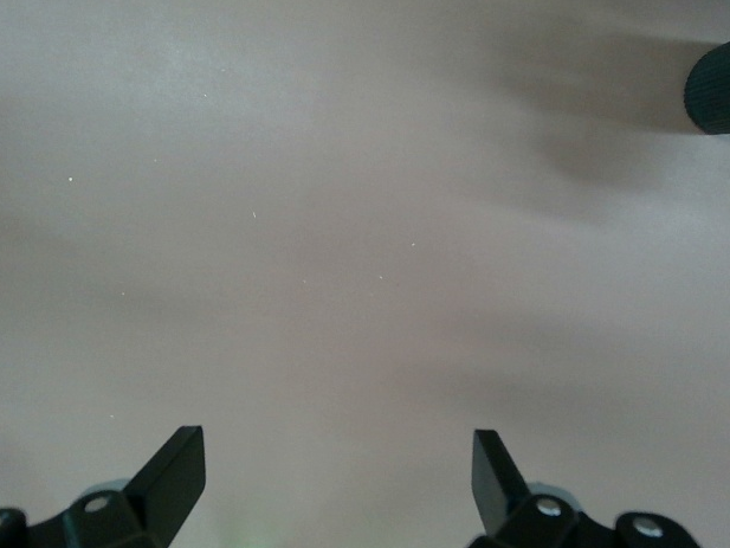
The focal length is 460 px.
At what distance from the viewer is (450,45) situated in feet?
1.652

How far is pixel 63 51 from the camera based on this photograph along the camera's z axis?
0.517 m

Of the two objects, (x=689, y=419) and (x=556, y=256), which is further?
(x=689, y=419)

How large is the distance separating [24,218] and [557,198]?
2.104 ft

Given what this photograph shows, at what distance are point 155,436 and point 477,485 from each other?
0.589 meters

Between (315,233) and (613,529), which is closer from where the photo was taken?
(613,529)

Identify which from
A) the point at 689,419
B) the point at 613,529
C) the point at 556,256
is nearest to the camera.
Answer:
the point at 613,529

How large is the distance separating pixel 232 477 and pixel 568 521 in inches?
24.07

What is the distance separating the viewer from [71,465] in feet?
2.053

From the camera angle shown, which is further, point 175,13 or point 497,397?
point 497,397

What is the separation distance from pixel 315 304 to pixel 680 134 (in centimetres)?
47.2

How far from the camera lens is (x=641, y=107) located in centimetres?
51.0

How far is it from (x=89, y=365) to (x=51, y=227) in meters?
0.179

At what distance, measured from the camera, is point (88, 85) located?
20.63 inches

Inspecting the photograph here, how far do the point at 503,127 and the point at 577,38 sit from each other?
0.402 ft

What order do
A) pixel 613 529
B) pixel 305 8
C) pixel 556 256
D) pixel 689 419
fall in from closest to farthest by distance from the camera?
pixel 613 529
pixel 305 8
pixel 556 256
pixel 689 419

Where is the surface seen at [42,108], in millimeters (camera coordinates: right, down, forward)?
(-373, -191, 531)

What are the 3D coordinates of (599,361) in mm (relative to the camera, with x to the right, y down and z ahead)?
(298, 111, 573)

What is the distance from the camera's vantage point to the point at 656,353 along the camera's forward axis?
56.8 cm

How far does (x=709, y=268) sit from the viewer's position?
21.44 inches

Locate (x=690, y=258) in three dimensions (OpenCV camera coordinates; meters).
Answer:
(0.395, -0.019, 0.543)

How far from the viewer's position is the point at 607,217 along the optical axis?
536 mm

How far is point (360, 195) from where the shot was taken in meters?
0.540
